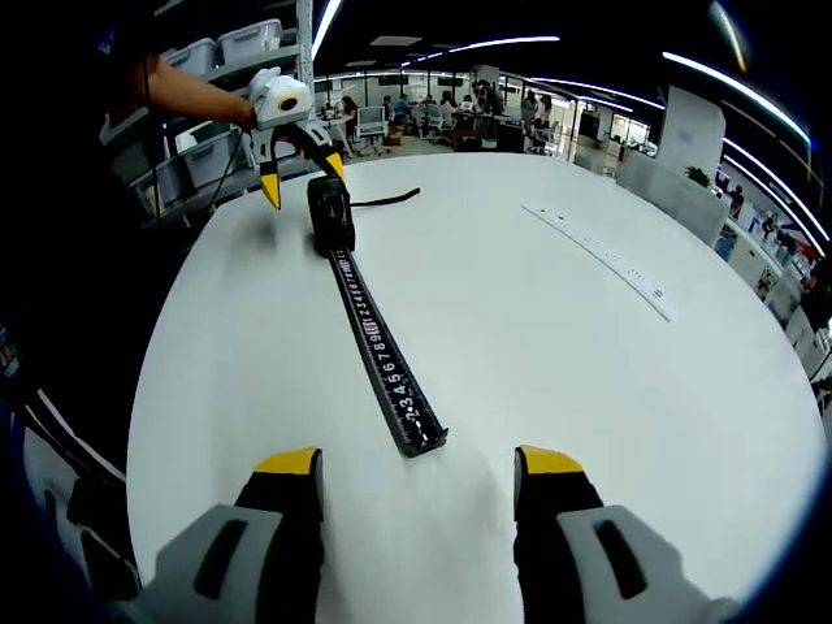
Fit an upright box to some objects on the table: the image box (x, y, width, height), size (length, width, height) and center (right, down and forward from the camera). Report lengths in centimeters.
black tape measure: [308, 176, 139, 282]; [27.5, 4.2, 7.6]; [-4.8, -3.0, 21.3] cm

